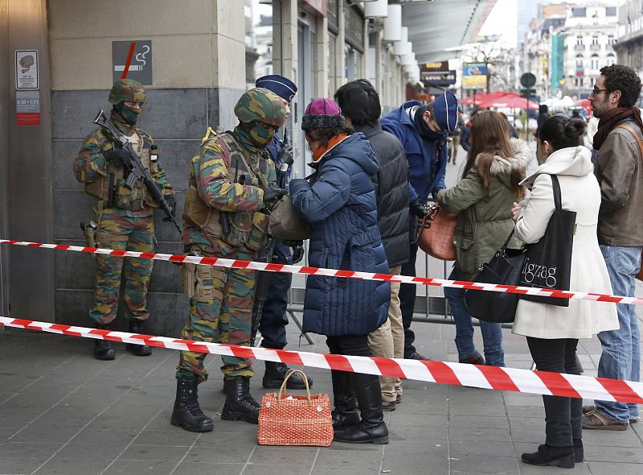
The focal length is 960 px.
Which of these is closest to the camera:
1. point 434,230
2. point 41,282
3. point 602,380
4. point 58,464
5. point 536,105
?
point 602,380

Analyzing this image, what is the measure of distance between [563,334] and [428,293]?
3.21m

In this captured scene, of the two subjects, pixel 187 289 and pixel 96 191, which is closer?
pixel 187 289

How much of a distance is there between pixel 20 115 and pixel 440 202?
129 inches

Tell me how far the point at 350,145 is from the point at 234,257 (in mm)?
919

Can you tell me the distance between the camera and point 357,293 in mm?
4797

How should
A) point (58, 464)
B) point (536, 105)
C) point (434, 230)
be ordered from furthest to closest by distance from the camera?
1. point (536, 105)
2. point (434, 230)
3. point (58, 464)

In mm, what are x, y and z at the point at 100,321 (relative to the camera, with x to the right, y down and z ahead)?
(-1572, 596, 6840)

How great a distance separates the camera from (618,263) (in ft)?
17.2

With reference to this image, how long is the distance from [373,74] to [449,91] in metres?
18.3

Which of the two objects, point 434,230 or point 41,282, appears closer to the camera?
point 434,230

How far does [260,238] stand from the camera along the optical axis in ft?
17.2

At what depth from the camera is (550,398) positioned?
4582 mm

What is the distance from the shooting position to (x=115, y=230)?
6.72m

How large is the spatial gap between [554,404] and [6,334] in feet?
14.8

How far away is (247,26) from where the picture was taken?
9.45 meters

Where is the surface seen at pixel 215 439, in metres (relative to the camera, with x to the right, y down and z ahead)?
(-0.55, 1.05, 5.04)

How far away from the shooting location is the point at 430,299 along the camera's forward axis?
283 inches

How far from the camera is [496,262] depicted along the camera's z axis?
15.5 ft

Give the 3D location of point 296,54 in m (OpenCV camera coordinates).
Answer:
(-0.30, -2.21, 11.66)

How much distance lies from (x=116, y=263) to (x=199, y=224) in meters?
1.86

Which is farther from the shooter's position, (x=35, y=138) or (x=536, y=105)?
(x=536, y=105)

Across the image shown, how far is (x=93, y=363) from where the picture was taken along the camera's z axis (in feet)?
21.7
